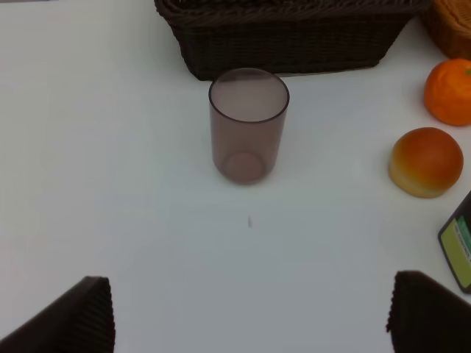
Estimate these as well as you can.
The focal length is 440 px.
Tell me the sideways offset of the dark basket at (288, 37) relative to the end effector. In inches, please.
2.0 inches right or so.

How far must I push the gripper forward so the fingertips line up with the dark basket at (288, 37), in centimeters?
39.7 centimeters ahead.

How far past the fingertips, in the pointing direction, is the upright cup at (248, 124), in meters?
The upright cup at (248, 124): 0.239 meters.

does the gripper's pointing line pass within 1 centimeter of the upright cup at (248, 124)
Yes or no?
no

